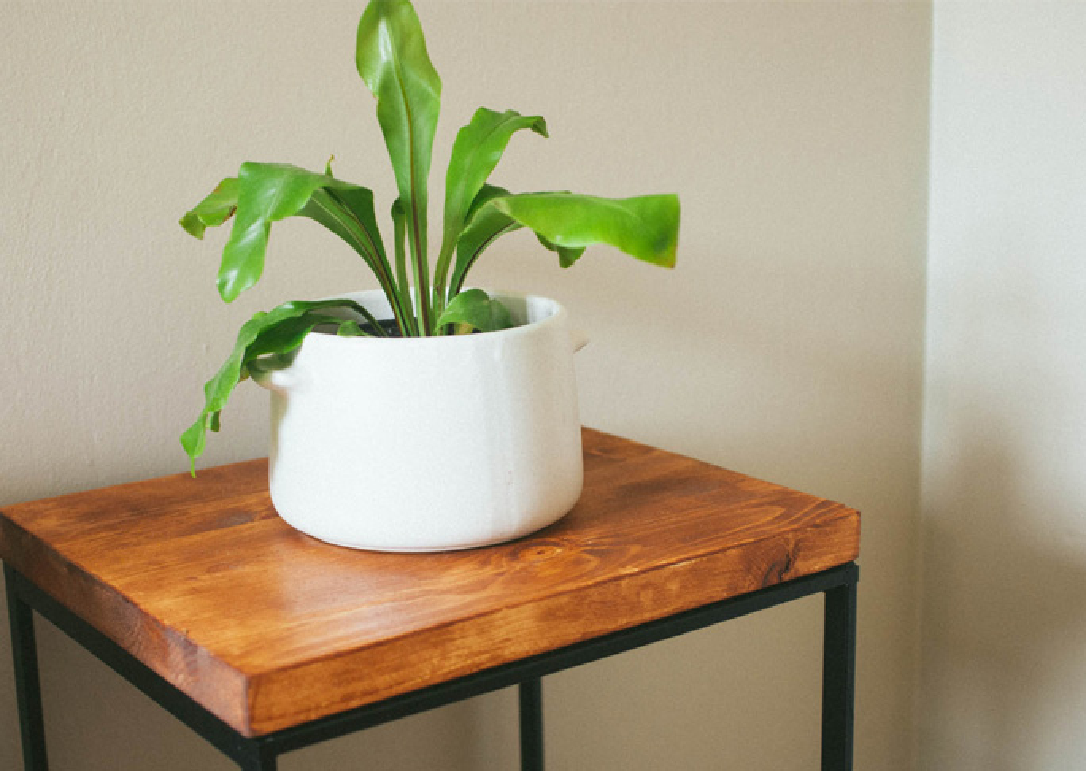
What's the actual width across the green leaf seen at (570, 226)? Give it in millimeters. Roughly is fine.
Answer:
About 35 millimetres
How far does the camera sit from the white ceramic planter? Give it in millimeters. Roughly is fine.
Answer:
About 887 millimetres
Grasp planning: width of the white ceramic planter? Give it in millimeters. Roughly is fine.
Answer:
About 164 millimetres
